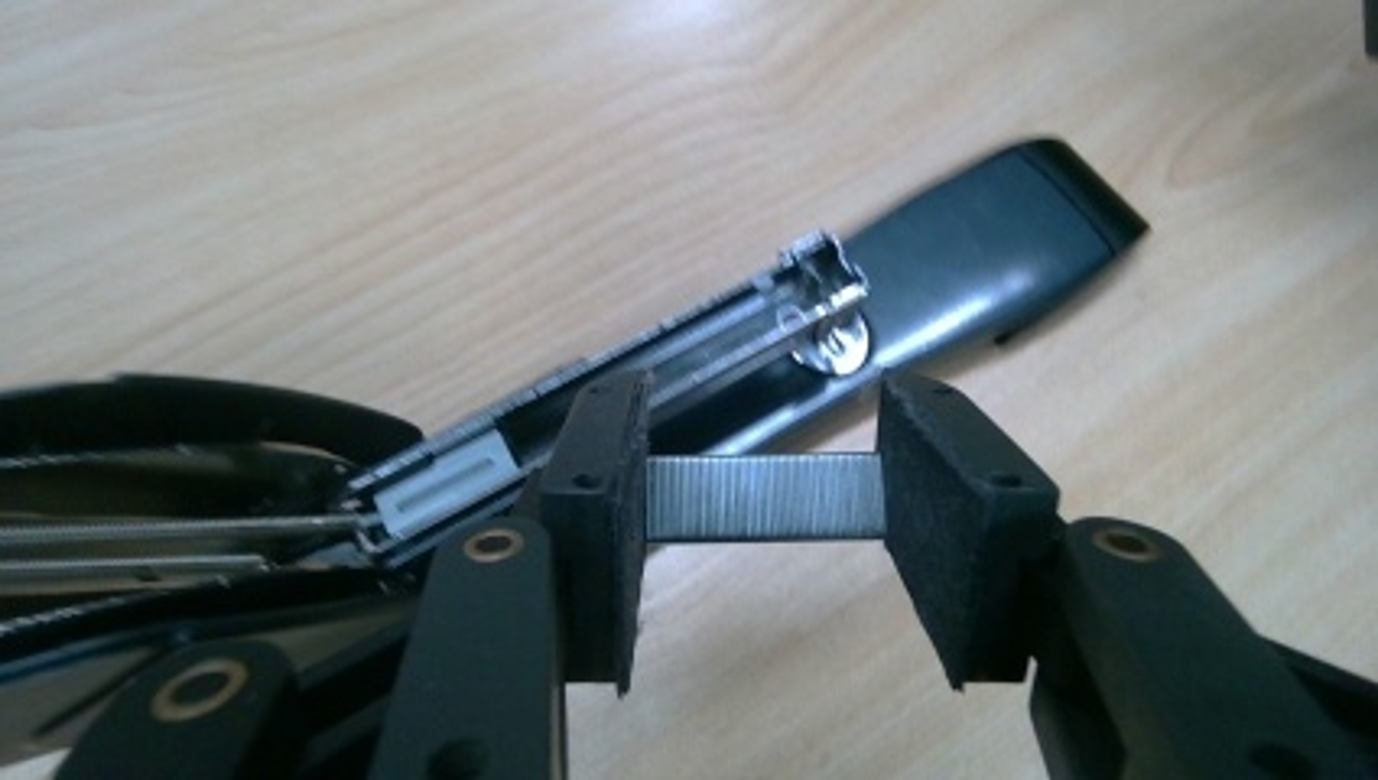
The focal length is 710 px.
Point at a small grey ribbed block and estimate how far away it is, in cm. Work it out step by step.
Position in the image: (771, 495)
Edges: (765, 456), (765, 541)
Apparent size = 541 - 456 = 85 px
Physical size: about 1.1 cm
Depth = focal length * physical size / apparent size = 710 * 1.1 / 85 = 9.2 cm
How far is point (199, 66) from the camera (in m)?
0.25
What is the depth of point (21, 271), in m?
0.22
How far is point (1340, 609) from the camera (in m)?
0.17
